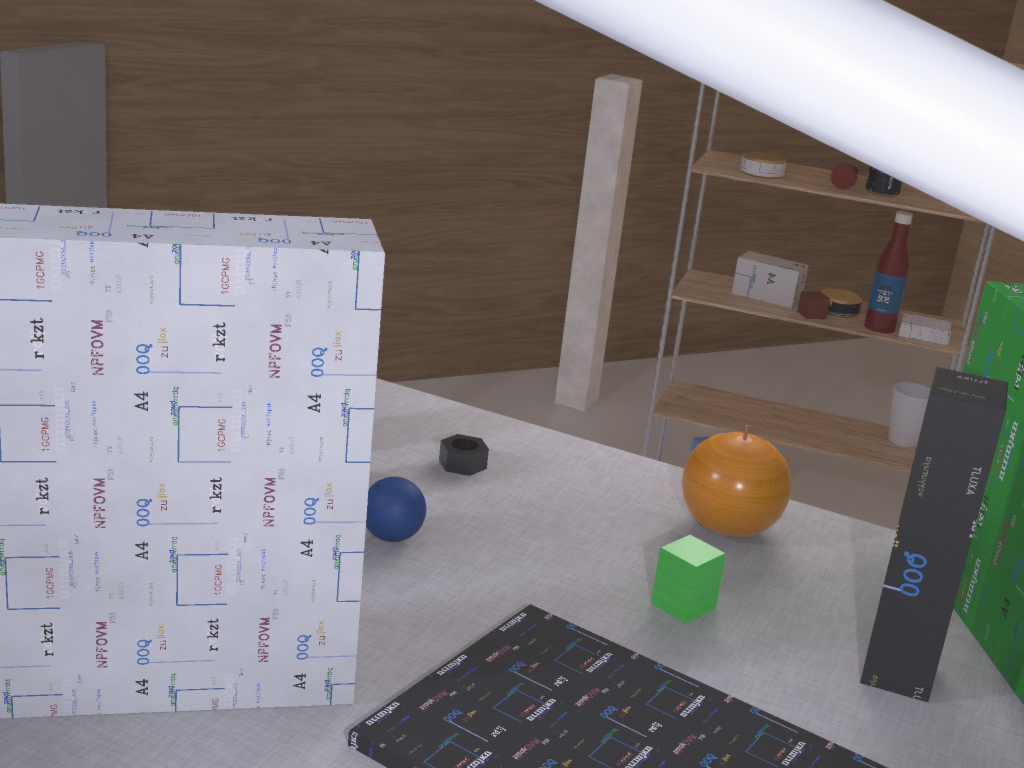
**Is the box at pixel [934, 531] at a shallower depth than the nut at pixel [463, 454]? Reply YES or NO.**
YES.

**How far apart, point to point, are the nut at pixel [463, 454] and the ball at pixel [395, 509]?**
About 13.0 cm.

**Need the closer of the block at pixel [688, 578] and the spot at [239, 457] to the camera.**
The spot at [239, 457].

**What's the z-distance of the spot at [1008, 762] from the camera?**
About 73.6 cm.

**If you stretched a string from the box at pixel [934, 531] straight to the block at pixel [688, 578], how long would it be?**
About 15.3 cm.

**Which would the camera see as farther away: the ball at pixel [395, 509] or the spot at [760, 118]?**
The spot at [760, 118].

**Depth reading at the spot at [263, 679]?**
About 70.4 cm.

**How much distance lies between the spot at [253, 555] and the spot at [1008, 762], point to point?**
About 42.3 cm.

